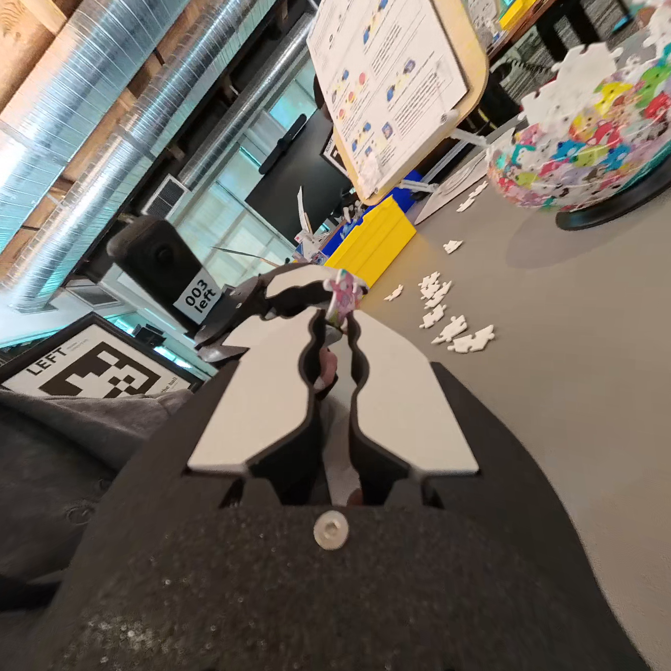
| the surface at x=131, y=615 camera range | 0.04 meters |
| the surface at x=78, y=105 to the surface at x=457, y=156 dist | 2.98 meters |
| the surface at x=68, y=181 z distance from camera | 3.19 meters |
| camera-to-surface at x=78, y=105 distance | 2.16 meters |
| the surface at x=457, y=156 depth from viewpoint | 0.80 meters |
